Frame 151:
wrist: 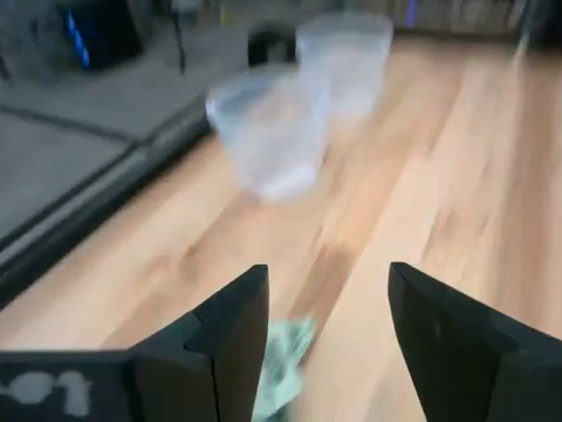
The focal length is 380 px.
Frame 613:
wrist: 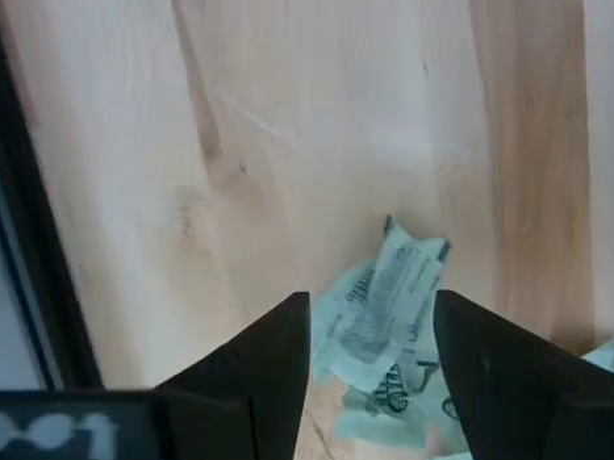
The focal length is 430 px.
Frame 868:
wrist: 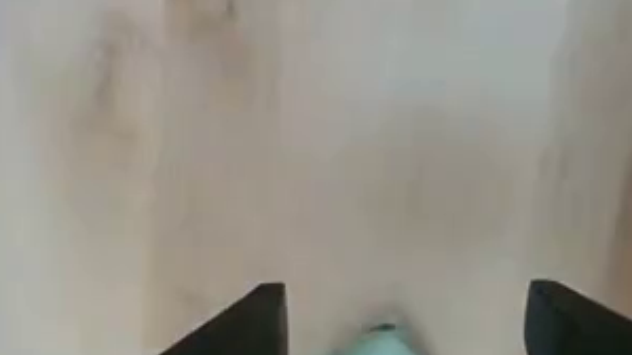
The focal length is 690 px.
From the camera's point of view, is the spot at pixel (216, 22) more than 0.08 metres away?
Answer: yes
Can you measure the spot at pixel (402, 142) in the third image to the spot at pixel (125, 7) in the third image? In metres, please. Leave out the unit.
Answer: 0.07
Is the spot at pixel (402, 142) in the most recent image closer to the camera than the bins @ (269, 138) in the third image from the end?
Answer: yes
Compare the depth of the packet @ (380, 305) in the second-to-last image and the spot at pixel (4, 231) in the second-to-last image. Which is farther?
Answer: spot at pixel (4, 231) in the second-to-last image
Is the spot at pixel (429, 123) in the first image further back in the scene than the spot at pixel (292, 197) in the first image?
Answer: yes
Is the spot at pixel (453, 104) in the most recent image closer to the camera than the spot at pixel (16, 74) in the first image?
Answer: yes
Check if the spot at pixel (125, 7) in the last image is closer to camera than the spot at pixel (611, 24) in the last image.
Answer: no
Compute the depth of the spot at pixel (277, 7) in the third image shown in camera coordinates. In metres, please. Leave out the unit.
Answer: 0.15
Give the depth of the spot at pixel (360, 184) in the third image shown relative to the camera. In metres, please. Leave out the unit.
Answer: 0.15
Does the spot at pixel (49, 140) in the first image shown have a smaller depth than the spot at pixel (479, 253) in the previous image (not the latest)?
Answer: no
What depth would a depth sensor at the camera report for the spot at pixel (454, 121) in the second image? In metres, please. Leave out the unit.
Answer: 0.13
